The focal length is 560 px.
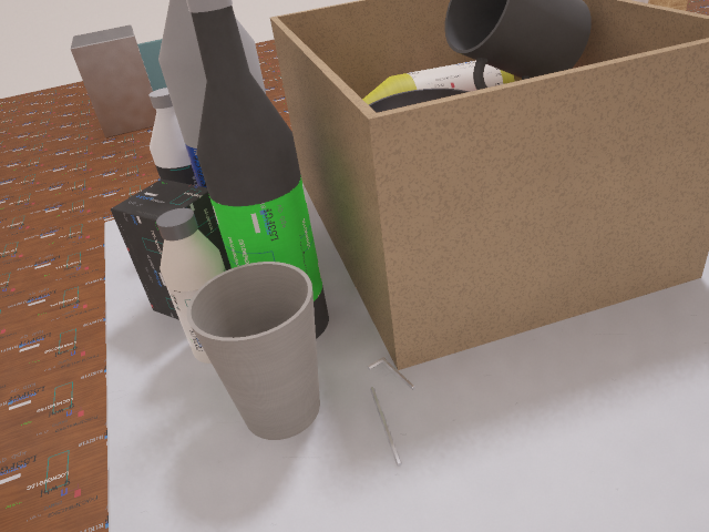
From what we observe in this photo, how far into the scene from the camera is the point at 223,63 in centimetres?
39.2

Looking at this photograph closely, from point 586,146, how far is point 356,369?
253 millimetres

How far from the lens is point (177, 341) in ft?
1.783

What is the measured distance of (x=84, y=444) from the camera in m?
1.359

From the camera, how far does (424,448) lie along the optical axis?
0.409 meters

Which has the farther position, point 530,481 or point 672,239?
point 672,239

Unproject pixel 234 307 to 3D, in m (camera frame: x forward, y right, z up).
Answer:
(0.434, -0.093, -0.032)

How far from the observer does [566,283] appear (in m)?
0.477

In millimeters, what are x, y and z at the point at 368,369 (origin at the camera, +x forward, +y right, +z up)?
(481, 12, -88)

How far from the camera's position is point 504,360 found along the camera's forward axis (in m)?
0.469

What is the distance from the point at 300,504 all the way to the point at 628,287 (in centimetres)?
33.7

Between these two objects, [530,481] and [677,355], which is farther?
[677,355]

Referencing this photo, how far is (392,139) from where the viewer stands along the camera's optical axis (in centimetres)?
36.3

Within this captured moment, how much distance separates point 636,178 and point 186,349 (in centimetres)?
41.6

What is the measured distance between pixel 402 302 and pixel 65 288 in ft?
6.014

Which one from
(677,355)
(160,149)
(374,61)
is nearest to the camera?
(677,355)

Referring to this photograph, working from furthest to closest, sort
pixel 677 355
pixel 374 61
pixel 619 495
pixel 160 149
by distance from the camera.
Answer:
pixel 374 61 → pixel 160 149 → pixel 677 355 → pixel 619 495

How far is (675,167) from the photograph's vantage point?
0.444m

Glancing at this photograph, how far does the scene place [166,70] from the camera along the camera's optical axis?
0.494 meters

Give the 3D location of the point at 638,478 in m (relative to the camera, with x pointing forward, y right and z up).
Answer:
(0.369, 0.186, -0.139)

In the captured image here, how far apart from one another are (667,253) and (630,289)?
1.71 inches

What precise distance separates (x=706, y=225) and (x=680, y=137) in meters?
0.103

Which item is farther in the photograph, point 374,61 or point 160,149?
point 374,61
